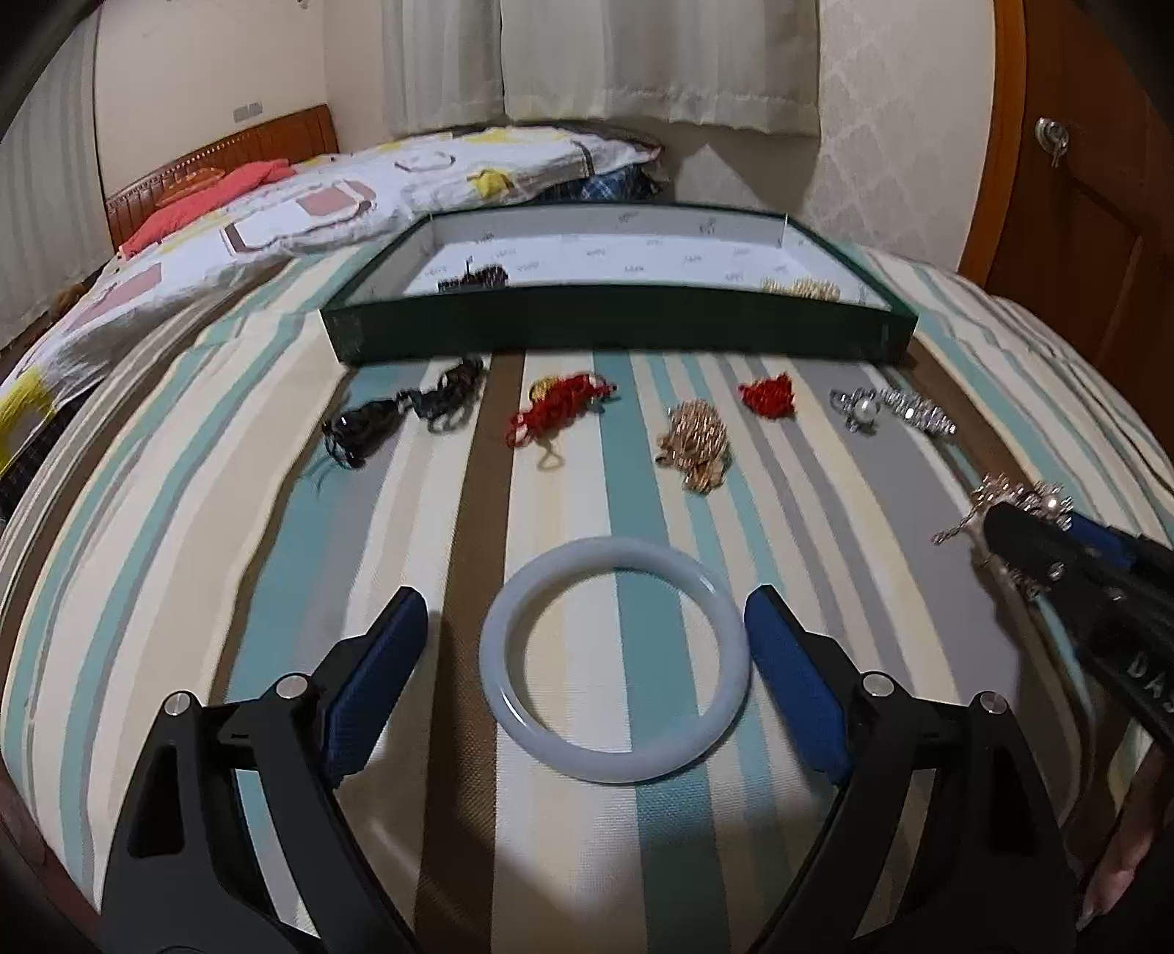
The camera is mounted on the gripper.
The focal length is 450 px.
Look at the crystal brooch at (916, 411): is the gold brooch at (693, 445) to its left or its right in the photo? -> left
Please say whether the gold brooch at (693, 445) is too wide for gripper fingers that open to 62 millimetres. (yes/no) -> no
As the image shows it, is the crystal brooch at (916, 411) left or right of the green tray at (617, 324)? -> right
